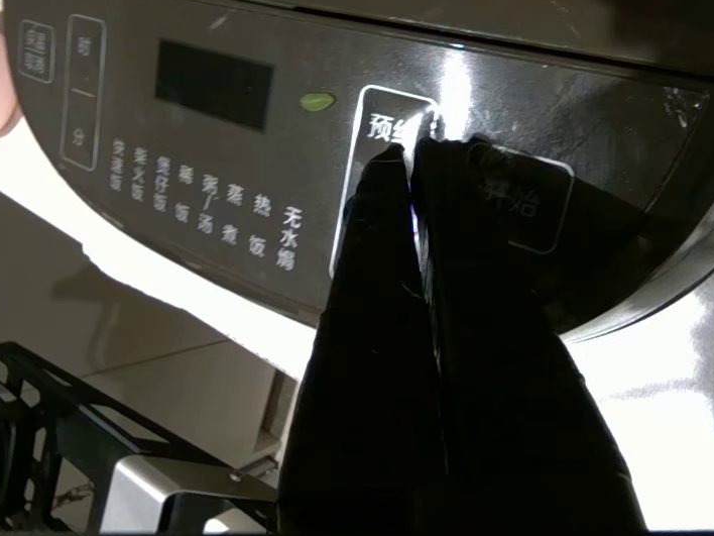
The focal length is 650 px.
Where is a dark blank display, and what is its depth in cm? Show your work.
Location: (213, 82)
Edges: (205, 113), (219, 53)
Span in pixels = sqrt((219 - 205)^2 + (113 - 53)^2) = 62 px
Actual span ≈ 1.6 cm
Depth = focal length * actual span / span in pixels = 650 * 1.6 / 62 = 16.8 cm
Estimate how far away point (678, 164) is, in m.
0.109
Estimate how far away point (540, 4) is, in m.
0.116
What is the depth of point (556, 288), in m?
0.123
